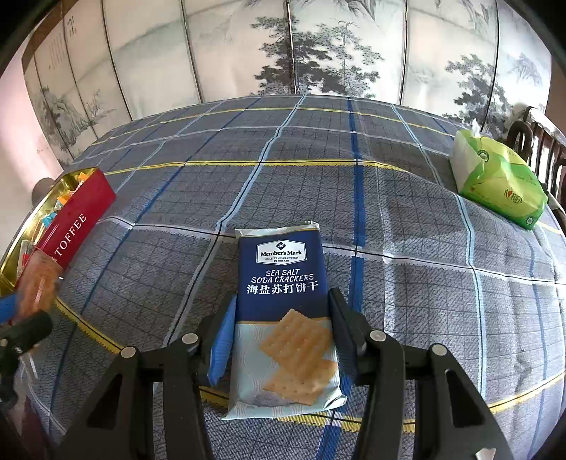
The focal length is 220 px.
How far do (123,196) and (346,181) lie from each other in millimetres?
269

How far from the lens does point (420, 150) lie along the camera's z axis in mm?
241

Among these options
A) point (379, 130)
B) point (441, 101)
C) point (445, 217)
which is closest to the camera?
point (445, 217)

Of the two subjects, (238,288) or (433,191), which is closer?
(238,288)

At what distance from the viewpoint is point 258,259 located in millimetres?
128

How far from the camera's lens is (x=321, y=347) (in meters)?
0.094

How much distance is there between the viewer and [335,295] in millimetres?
108

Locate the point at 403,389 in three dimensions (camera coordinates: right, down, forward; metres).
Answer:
(0.037, 0.046, 0.048)

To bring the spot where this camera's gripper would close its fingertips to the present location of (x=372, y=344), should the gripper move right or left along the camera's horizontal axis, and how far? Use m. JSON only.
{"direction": "right", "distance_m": 0.034}

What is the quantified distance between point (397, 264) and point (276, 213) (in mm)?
101

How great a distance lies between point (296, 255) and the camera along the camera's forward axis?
0.128 m

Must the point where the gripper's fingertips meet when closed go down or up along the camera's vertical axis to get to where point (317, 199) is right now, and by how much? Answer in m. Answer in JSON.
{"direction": "up", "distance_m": 0.072}

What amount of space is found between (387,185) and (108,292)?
265mm

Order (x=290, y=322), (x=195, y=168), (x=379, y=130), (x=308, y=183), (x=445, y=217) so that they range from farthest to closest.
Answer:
(x=379, y=130)
(x=195, y=168)
(x=308, y=183)
(x=445, y=217)
(x=290, y=322)

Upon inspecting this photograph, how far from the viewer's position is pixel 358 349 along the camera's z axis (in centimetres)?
7.1

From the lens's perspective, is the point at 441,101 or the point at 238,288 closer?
the point at 238,288

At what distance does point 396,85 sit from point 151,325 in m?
1.110

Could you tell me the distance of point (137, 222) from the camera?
18.7 centimetres

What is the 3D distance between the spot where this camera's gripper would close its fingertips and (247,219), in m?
0.076

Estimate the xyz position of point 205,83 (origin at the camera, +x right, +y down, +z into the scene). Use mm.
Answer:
(-375, -773, 816)

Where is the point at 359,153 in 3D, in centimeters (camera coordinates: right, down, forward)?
(9.0, -10.1, 22.7)

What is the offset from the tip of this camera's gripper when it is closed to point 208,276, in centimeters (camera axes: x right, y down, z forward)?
(-5.2, -1.2, 1.4)

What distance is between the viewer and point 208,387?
0.095m

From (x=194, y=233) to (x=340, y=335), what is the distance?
0.448ft

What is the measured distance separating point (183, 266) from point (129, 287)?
0.052 meters

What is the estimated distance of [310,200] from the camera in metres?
0.182
